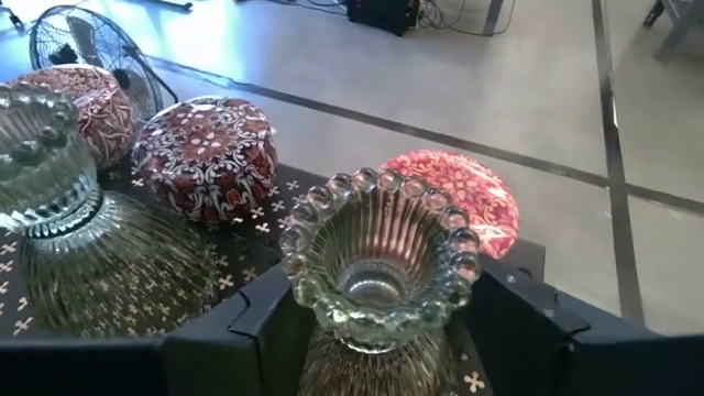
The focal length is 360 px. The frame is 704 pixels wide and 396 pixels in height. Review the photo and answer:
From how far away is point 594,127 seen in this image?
1.892m

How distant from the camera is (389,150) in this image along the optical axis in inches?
68.61

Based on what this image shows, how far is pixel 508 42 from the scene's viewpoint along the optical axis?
2507mm

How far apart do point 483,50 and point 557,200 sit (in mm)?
1357

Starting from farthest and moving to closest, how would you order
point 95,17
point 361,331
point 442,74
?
point 442,74 → point 95,17 → point 361,331

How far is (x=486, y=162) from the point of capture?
1696 mm

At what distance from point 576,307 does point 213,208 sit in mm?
141

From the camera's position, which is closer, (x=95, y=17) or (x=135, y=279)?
(x=135, y=279)

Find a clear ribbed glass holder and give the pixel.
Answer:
[378, 259]

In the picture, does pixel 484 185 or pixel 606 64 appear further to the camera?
pixel 606 64

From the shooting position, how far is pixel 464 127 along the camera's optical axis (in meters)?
1.874

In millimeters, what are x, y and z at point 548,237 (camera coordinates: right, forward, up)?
(750, 1407, -153)

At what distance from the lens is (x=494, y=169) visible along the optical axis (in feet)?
5.447

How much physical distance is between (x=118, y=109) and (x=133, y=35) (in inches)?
113.43

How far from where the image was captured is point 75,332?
12.2 centimetres

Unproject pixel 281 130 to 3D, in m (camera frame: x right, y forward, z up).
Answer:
(-0.398, 1.822, 0.348)

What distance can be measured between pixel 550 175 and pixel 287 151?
123.9 cm

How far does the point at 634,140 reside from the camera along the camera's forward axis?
5.997 feet
